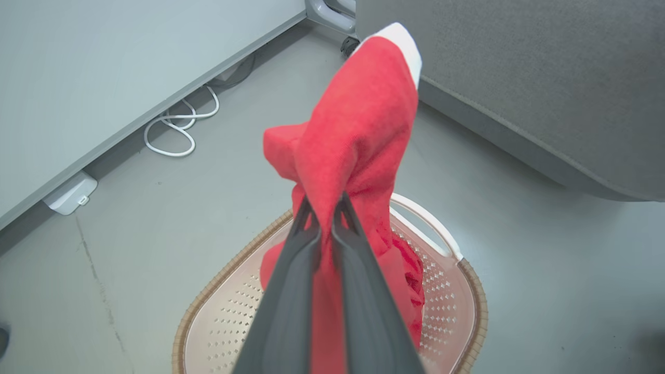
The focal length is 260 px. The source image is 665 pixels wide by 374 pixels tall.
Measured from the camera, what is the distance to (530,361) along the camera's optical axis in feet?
1.09

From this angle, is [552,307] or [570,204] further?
[570,204]

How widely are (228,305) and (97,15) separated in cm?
48.9

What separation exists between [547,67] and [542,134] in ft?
0.32

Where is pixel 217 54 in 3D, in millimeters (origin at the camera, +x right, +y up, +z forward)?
(-257, 282, 558)

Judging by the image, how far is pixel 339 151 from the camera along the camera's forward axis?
83 millimetres

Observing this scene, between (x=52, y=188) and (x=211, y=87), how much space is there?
394mm

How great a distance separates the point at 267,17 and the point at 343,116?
64.2 centimetres

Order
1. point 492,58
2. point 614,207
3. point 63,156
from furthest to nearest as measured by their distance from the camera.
point 63,156 > point 614,207 > point 492,58

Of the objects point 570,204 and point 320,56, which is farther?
point 320,56

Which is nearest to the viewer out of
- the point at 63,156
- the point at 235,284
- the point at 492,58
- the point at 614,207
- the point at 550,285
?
the point at 235,284

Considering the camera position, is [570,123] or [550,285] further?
[550,285]

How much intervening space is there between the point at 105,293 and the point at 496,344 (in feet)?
2.10

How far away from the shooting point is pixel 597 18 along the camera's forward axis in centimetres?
23.1

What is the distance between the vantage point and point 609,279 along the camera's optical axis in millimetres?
366

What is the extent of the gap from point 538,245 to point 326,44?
2.213 ft

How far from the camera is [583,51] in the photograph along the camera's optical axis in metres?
0.25

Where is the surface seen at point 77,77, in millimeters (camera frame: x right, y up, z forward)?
(-431, 173, 404)

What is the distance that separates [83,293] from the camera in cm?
43.1

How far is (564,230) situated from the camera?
0.41 m

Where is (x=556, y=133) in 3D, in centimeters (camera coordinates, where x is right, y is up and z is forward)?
(30.0, 6.1, 32.5)

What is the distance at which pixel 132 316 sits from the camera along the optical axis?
0.41 metres

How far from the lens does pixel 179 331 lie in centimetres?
25.0
